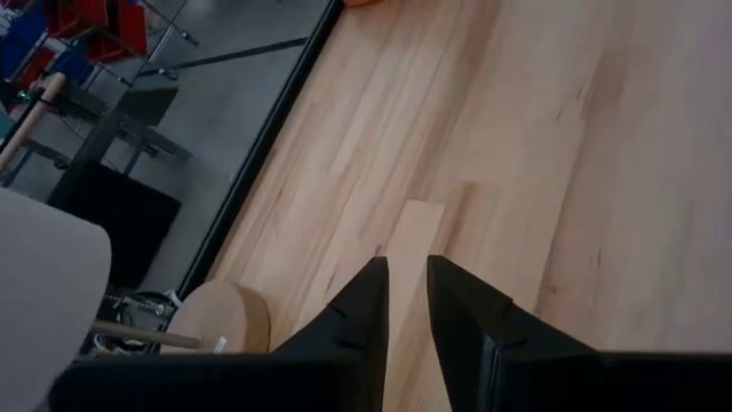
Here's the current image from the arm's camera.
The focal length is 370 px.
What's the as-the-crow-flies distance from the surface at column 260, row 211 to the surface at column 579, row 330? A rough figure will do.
15 inches.
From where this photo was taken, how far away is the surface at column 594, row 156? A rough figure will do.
11 inches.
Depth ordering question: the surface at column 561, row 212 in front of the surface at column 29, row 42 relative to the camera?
Yes.
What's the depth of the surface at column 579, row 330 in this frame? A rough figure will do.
9 inches.
